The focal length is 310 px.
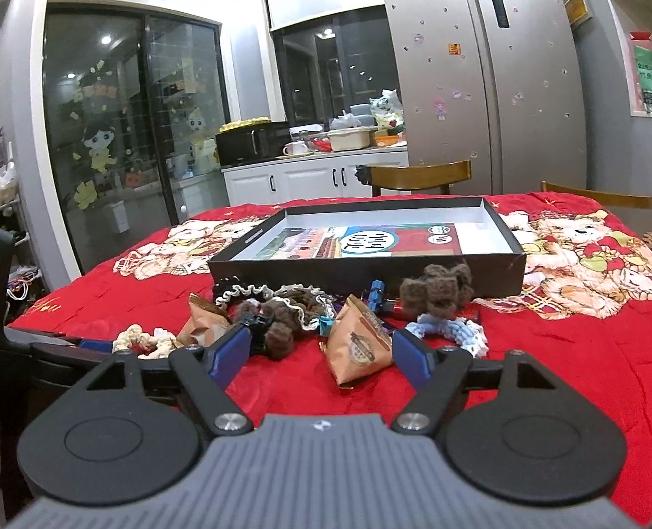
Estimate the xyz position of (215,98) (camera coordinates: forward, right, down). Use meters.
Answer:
(2.154, -0.890, -1.335)

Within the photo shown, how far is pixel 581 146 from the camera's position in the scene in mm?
999

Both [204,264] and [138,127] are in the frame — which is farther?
[138,127]

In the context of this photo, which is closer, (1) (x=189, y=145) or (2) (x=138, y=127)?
(2) (x=138, y=127)

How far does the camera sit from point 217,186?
2.261 meters

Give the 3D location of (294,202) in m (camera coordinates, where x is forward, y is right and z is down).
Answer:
(0.722, -0.073, -0.146)

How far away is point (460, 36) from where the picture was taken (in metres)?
1.011

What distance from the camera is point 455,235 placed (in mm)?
375

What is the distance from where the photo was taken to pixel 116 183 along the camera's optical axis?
146.0cm

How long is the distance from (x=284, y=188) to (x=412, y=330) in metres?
1.927

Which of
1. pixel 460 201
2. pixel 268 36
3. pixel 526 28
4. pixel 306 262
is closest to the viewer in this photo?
pixel 306 262

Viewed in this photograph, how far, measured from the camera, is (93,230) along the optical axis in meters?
1.346

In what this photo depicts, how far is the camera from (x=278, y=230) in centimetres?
48.0

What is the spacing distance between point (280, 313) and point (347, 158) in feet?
5.666

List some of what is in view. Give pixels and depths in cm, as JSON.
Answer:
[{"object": "black box", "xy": [369, 271], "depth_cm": 27.0}, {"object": "orange packet", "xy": [358, 346], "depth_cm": 18.2}]

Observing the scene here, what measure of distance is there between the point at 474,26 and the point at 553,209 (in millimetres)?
1127

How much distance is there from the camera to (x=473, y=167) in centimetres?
125.5

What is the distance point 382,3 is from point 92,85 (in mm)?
1976
